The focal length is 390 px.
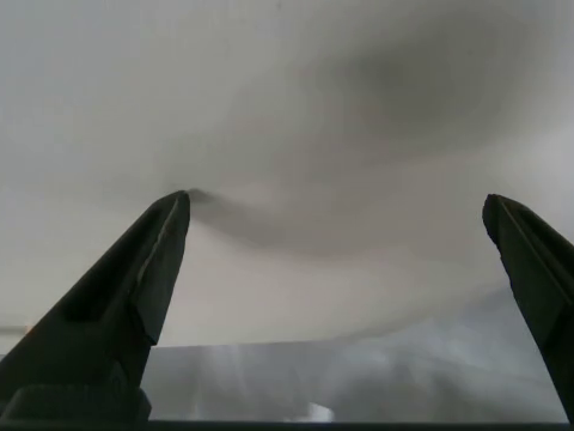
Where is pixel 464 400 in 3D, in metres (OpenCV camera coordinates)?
(0.263, 0.273, 0.561)

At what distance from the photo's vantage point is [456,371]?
57.6 centimetres

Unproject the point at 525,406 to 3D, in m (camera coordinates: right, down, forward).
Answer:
(0.325, 0.260, 0.511)

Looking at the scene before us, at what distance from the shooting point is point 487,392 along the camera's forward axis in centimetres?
54.4

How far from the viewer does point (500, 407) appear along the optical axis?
52.9cm

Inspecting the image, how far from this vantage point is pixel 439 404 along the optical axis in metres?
0.582

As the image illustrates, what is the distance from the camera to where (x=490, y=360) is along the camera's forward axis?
549 mm

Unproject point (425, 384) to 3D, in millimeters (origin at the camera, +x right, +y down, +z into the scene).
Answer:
(217, 265, 599)

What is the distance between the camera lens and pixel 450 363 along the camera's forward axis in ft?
1.913

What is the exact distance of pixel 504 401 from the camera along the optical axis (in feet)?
1.734

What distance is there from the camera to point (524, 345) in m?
0.527

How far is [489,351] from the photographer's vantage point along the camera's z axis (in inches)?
21.75
